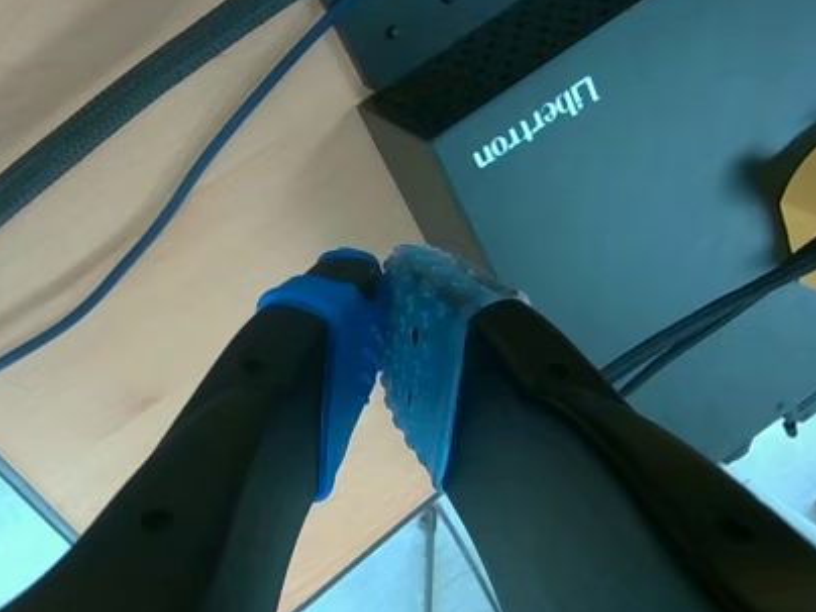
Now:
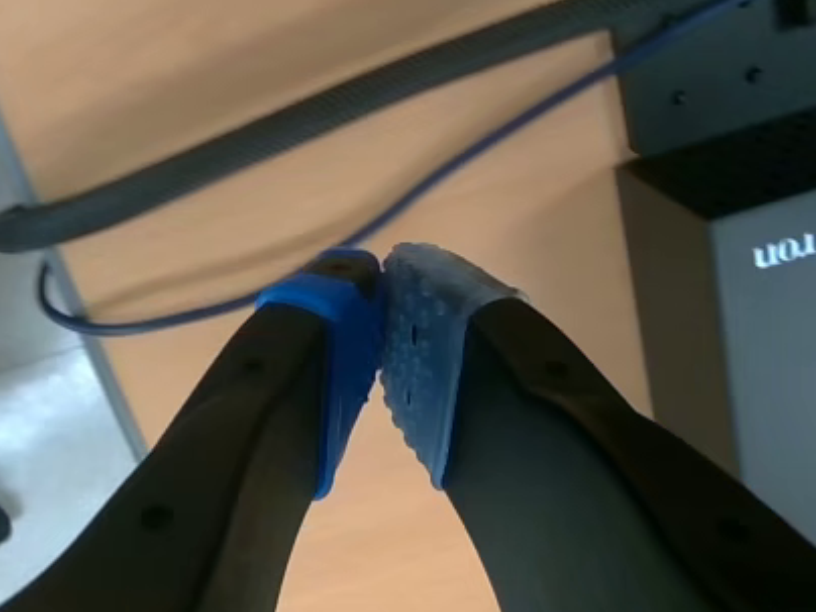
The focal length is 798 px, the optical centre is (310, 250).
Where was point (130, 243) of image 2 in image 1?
out of view
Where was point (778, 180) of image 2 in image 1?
[478, 89]
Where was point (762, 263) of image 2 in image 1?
[482, 163]
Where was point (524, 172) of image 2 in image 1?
[281, 134]
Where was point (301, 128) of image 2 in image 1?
[62, 157]
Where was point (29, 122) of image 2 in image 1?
out of view
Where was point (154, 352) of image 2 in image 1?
[1, 393]
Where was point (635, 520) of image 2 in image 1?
on the gripper
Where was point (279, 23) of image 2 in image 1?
[13, 64]
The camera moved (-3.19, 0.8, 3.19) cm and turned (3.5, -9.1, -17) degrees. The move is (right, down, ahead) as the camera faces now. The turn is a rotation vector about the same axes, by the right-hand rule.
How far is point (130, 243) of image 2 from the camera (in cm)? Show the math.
Match in image 1: out of view, so can't triangulate
Estimated depth ≈ 32.6 cm
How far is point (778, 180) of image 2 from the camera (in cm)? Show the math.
Match in image 1: (478, 89)
Lens distortion: small
With the camera's turn undone = (478, 89) rotated by (-3.5, 9.1, 17) degrees = (647, 209)
Disparity in x = 647 - 778 = -131 px
Pixels from centre = 647 - 310 = 337 px
Depth = (focal length * move right - pixels from centre * move ahead) / disparity = (798 * (-3.19) - 337 * 3.19) / (-131) = (-2545.62 - 1075.03) / (-131) = -3620.65 / (-131) = 27.6 cm
